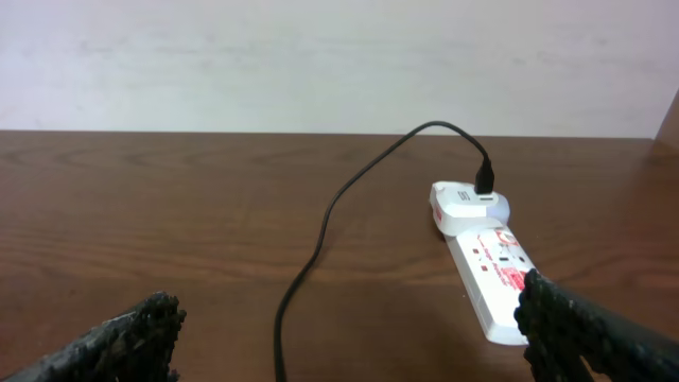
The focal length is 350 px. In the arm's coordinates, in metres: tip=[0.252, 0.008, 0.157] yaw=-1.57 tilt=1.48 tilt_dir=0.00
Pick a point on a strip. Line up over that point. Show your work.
Strip: at (483, 260)
Where the gripper would land: below the image
Gap right in the image ~ 0.135 m
Gap up in the image ~ 0.176 m
Image right, in the arm's axes = (cos(yaw), sin(yaw)) = (cos(-1.57), sin(-1.57)) = (0.001, -1.000)
Image up, in the arm's axes = (-sin(yaw), cos(yaw)) = (1.000, 0.001)
Move = gap right * image right + gap up * image up = 0.135 * (0.001, -1.000) + 0.176 * (1.000, 0.001) = (0.176, -0.135) m
Target = tip + move = (0.252, 0.008) + (0.176, -0.135) = (0.428, -0.127) m
Length of the move = sqrt(0.176**2 + (-0.135)**2) = 0.222 m
Lined up before moving (within 0.02 m)? 0.222 >= 0.02, so no
